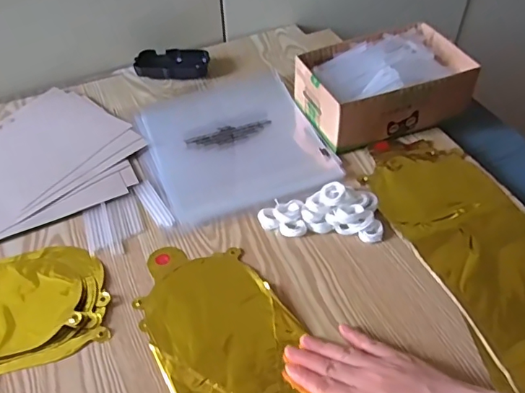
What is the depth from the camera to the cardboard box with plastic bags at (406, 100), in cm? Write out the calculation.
Edges: (300, 110), (476, 60)
Physical size across the view ≈ 22.8 cm
Size in the image = √((476 - 300)² + (110 - 60)²) = 183 px
Focal length ≈ 480 px
Depth = focal length · physical size / size in the image = 480 · 22.8 / 183 = 59.8 cm
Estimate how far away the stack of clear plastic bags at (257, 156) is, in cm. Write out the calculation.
Edges: (170, 212), (339, 158)
Physical size across the view ≈ 22.8 cm
Size in the image = √((339 - 170)² + (212 - 158)²) = 177 px
Depth = focal length · physical size / size in the image = 480 · 22.8 / 177 = 61.8 cm
